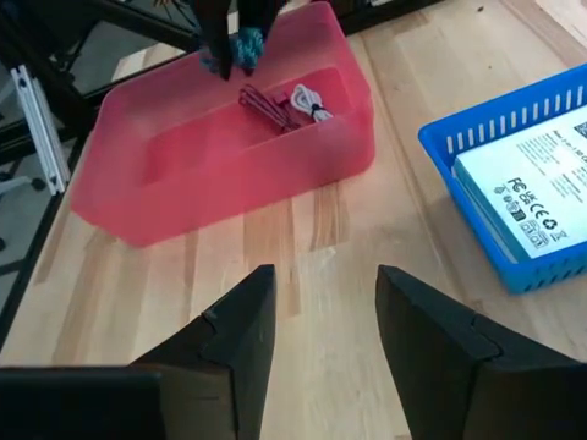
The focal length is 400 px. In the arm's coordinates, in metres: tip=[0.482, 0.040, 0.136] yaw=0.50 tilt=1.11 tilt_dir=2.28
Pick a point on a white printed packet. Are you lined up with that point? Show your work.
White printed packet: at (585, 159)
Where the gripper would land if it went straight down: (416, 416)
Offset right in the picture ≈ 0.122 m
Offset up in the picture ≈ 0.115 m
Picture right, in the arm's axes = (cos(yaw), sin(yaw)) = (cos(0.50), sin(0.50)) = (0.878, 0.479)
Picture up, in the arm's axes = (-sin(yaw), cos(yaw)) = (-0.479, 0.878)
Move = offset right × picture right + offset up × picture up = 0.122 × (0.878, 0.479) + 0.115 × (-0.479, 0.878) = (0.052, 0.159) m
Target = tip + move = (0.482, 0.040) + (0.052, 0.159) = (0.534, 0.199) m
Length of the move = √(0.052² + 0.159²) = 0.167 m
Lined up (within 0.02 m)? 0.167 ≥ 0.02, so no
